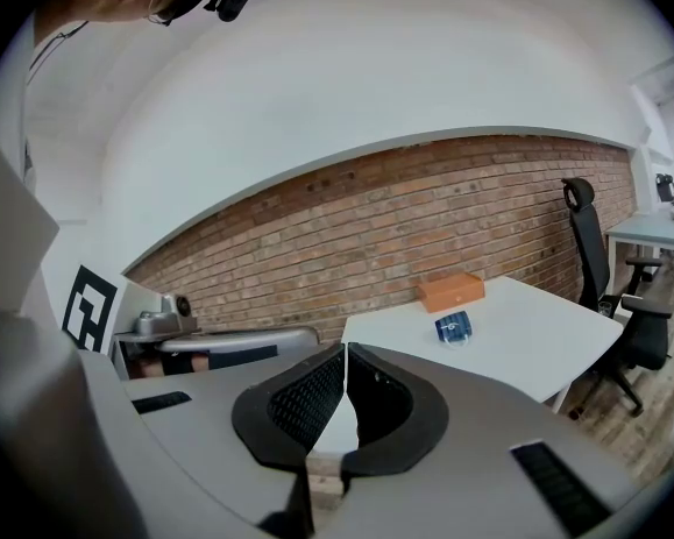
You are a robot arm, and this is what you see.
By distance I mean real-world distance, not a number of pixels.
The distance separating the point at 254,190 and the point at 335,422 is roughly 870 millimeters.
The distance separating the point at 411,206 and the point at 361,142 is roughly 337 millimeters.
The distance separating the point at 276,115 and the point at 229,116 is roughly 256 millimeters.
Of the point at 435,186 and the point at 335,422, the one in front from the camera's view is the point at 335,422.
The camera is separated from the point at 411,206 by 693 millimeters.
